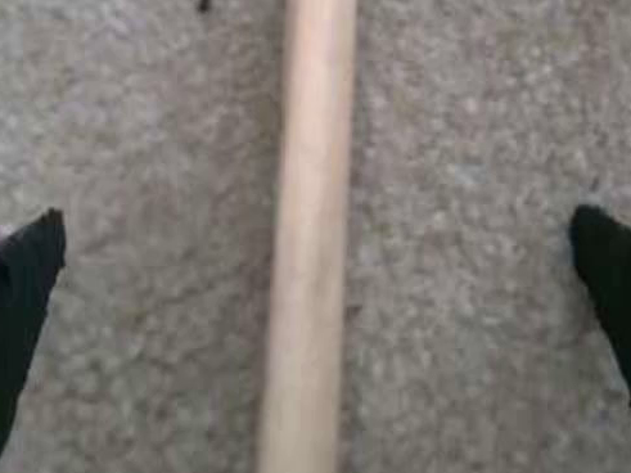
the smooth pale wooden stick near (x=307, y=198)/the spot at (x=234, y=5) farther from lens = the spot at (x=234, y=5)
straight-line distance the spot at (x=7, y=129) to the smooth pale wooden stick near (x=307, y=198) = 6.7 cm
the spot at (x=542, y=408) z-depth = 11.7 cm
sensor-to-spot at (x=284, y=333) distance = 11.0 cm
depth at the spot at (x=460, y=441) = 11.5 cm
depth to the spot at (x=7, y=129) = 13.0 cm
